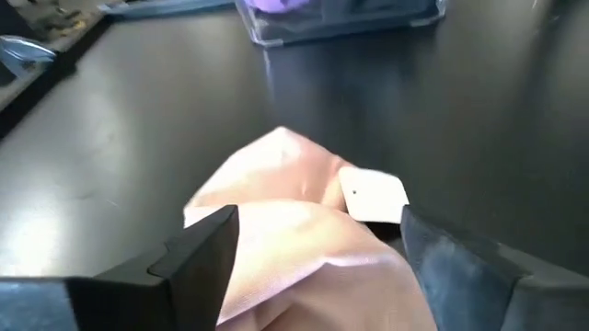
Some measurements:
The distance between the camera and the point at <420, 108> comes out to 26.3 centimetres.
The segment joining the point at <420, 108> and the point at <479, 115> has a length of 4.6 centimetres.
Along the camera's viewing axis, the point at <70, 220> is 25.1 centimetres out.
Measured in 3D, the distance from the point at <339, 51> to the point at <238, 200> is 25.0 centimetres.
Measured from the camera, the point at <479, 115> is 24.5 centimetres away.
